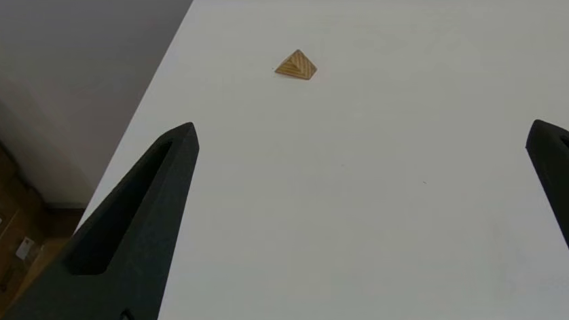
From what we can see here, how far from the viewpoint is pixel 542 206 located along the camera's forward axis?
36.7 cm

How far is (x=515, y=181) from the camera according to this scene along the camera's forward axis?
0.391 m

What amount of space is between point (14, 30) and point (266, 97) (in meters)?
0.622

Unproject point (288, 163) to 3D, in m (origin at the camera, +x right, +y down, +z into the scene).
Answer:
(0.006, 0.003, 0.438)

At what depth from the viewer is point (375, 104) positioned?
1.592 feet

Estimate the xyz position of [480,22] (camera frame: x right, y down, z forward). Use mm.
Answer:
(275, -193, 583)

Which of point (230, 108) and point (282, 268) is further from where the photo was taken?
point (230, 108)

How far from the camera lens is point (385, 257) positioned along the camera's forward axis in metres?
0.354

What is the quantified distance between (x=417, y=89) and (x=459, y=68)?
0.069 metres

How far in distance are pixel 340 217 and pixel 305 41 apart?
0.961ft

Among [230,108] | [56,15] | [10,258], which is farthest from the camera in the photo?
[10,258]

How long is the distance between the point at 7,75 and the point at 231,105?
2.261 feet

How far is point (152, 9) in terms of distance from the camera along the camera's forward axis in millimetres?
788

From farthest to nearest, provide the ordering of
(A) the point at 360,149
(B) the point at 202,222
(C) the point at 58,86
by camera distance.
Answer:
1. (C) the point at 58,86
2. (A) the point at 360,149
3. (B) the point at 202,222

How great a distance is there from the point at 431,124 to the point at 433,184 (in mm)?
83

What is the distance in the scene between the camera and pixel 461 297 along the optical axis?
1.055 ft

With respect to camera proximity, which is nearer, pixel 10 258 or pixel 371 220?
pixel 371 220

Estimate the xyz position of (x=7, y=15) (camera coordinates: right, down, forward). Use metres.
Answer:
(-0.498, -0.263, 0.850)

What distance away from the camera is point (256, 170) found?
0.435m

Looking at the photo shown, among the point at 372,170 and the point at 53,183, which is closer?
the point at 372,170

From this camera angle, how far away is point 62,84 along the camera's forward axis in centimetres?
95.4

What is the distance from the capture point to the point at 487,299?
0.317 metres

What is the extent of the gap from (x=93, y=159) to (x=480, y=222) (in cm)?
98.9
